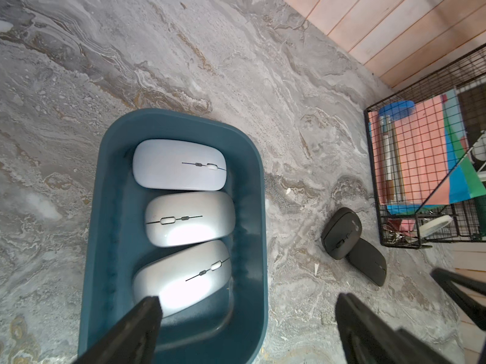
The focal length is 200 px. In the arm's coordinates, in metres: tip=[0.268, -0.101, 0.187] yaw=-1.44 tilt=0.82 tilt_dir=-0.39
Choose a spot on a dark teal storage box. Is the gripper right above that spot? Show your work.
Dark teal storage box: pixel (218, 331)
Where the gripper would land: (183, 263)
Gap right in the image ~ 0.050 m
Gap up in the image ~ -0.080 m
Image right, in the arm's axes = (cos(yaw), sin(yaw)) = (cos(-1.44), sin(-1.44)) = (0.130, -0.991)
Image up, in the arm's axes = (-sin(yaw), cos(yaw)) = (0.991, 0.130)
Move = gap right * image right + gap up * image up = 0.050 * (0.130, -0.991) + (-0.080) * (0.991, 0.130) = (-0.073, -0.060) m
Target = tip + move = (0.268, -0.101) + (-0.073, -0.060) = (0.195, -0.161) m
Length of the move = sqrt((-0.073)**2 + (-0.060)**2) = 0.094 m
Lined up (within 0.02 m)? 0.094 >= 0.02, so no
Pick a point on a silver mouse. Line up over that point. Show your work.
Silver mouse: pixel (187, 276)
Where the gripper would land: (183, 263)
Gap right in the image ~ 0.005 m
Gap up in the image ~ -0.013 m
Image right, in the arm's axes = (cos(yaw), sin(yaw)) = (cos(-1.44), sin(-1.44)) = (0.130, -0.991)
Image up, in the arm's axes = (-sin(yaw), cos(yaw)) = (0.991, 0.130)
Move = gap right * image right + gap up * image up = 0.005 * (0.130, -0.991) + (-0.013) * (0.991, 0.130) = (-0.012, -0.007) m
Target = tip + move = (0.268, -0.101) + (-0.012, -0.007) = (0.256, -0.108) m
Length of the move = sqrt((-0.012)**2 + (-0.007)**2) = 0.014 m
Lined up already (within 0.02 m)? 0.014 < 0.02, so yes
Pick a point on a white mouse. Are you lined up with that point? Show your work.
White mouse: pixel (171, 164)
Where the gripper would land: (183, 263)
Gap right in the image ~ -0.021 m
Gap up in the image ~ 0.105 m
Image right, in the arm's axes = (cos(yaw), sin(yaw)) = (cos(-1.44), sin(-1.44)) = (0.130, -0.991)
Image up, in the arm's axes = (-sin(yaw), cos(yaw)) = (0.991, 0.130)
Move = gap right * image right + gap up * image up = -0.021 * (0.130, -0.991) + 0.105 * (0.991, 0.130) = (0.101, 0.034) m
Target = tip + move = (0.268, -0.101) + (0.101, 0.034) = (0.369, -0.067) m
Length of the move = sqrt(0.101**2 + 0.034**2) = 0.107 m
Lined up (within 0.02 m)? 0.107 >= 0.02, so no
